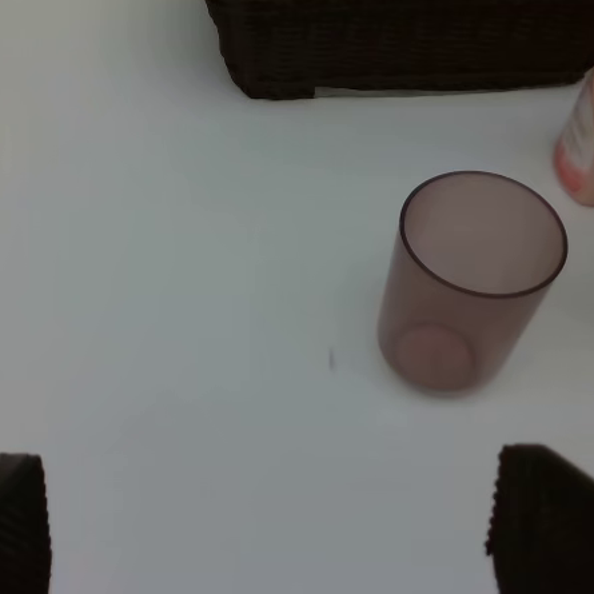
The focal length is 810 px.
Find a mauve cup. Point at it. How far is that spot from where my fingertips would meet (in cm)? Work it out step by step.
Where the fingertips would meet: pixel (269, 477), depth ≈ 12.4 cm
Mauve cup: pixel (478, 256), depth ≈ 37.7 cm
Forward = object depth − fingertip depth = 37.7 − 12.4 = 25.3 cm
Right of the fingertips ≈ 10.4 cm
Down from the fingertips ≈ -4.1 cm
Total distance = √(forward² + right² + down²) = √(25.3² + 10.4² + (-4.1)²) = 27.7 cm
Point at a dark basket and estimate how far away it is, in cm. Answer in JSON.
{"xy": [307, 20], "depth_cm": 46.7}
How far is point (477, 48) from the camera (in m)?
0.499
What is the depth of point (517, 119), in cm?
52.2
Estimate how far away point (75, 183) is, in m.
0.484
